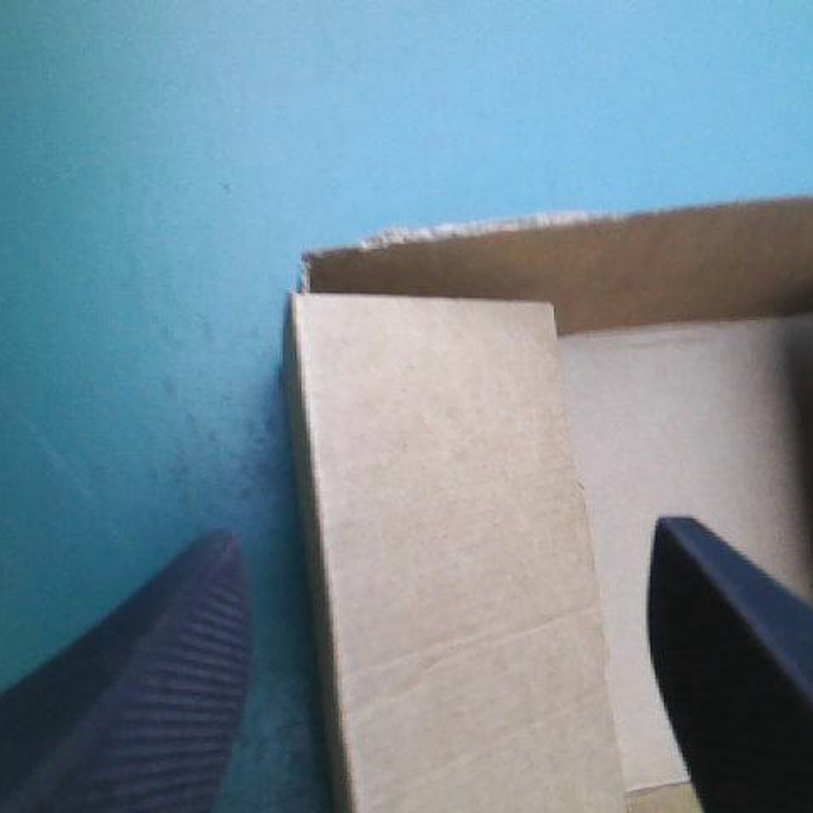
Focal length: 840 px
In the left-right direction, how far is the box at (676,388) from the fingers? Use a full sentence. Relative to the jaws, the side-to-side position of the box at (676,388) is 9.8 centimeters to the right.
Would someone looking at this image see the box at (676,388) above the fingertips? Yes.
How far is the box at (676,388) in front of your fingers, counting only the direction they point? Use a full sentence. The fingertips would come level with the box at (676,388) after a forward move of 22.3 centimeters.
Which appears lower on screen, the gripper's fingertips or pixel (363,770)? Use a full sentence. Pixel (363,770) is lower in the picture.
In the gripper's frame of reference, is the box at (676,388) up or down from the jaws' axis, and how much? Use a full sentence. For the arm to point straight at the box at (676,388), its up/down shift in the tool frame is 6.2 centimeters down.
